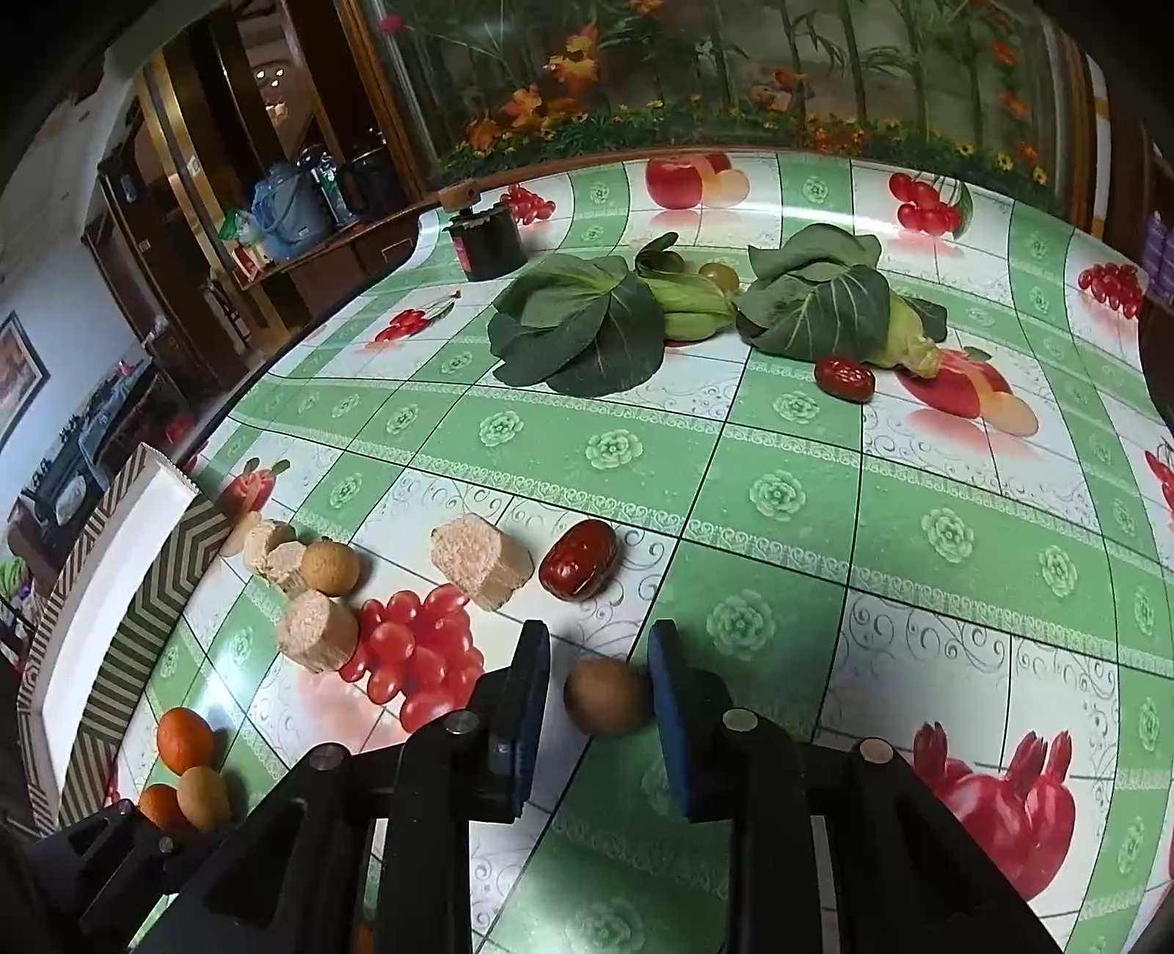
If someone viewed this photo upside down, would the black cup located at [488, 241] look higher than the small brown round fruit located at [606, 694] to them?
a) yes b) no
b
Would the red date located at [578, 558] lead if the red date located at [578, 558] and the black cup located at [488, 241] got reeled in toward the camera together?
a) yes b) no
a
